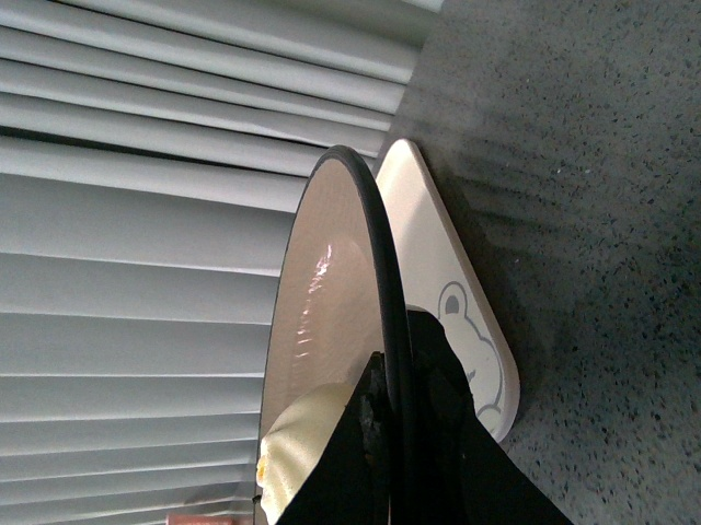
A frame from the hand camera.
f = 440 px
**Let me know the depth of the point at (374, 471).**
I'd estimate 2.5in.

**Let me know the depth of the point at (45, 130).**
I'd estimate 15.4in.

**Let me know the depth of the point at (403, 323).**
I'd estimate 3.3in.

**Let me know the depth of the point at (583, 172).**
I'd estimate 7.9in.

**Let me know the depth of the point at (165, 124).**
I'd estimate 16.2in.

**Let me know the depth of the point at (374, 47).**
I'd estimate 15.4in.

